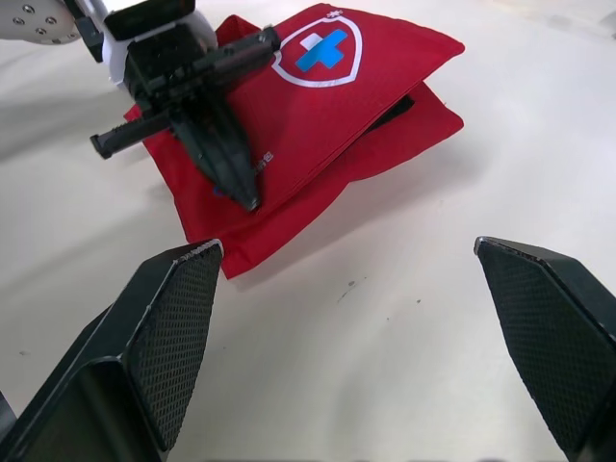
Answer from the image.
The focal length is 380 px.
> From where this photo was taken, how far away is the point at (162, 401)?
About 6.4 centimetres.
> From where this photo was taken, how far away is the point at (505, 262)?
About 8.7 centimetres.
> From where this photo was taken, how far away is the point at (312, 273)?
About 21.1 centimetres.
> From where this photo was taken, how far away is the point at (289, 256)?
About 21.8 centimetres.
> From where this photo was taken, how far away is the point at (149, 287)?
About 6.9 centimetres.
